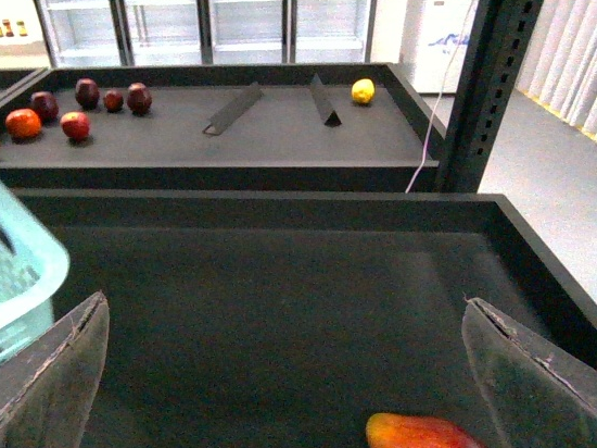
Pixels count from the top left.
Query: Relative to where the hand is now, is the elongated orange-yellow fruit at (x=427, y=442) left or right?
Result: right
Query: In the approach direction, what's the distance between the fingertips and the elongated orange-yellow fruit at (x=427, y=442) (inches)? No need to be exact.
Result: roughly 7 in
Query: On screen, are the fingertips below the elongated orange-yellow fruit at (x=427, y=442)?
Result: no
